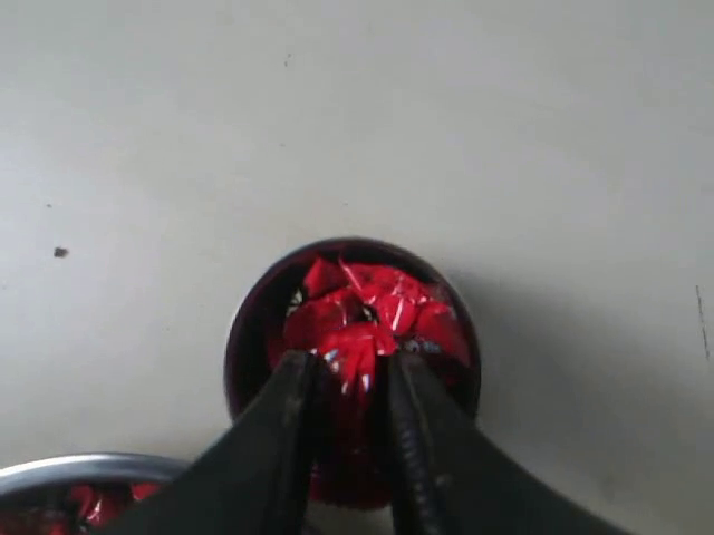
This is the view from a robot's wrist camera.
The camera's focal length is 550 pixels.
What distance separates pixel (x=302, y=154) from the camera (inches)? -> The depth is 9.0 inches.
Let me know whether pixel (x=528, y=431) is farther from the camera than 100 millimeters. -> yes
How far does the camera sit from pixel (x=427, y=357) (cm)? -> Pixel (x=427, y=357) sits about 12.6 centimeters away.
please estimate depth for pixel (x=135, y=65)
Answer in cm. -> It's roughly 23.6 centimeters from the lens.
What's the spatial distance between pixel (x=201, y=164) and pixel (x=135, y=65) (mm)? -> Best guess: 53 millimeters.
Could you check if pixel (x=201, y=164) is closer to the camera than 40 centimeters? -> yes
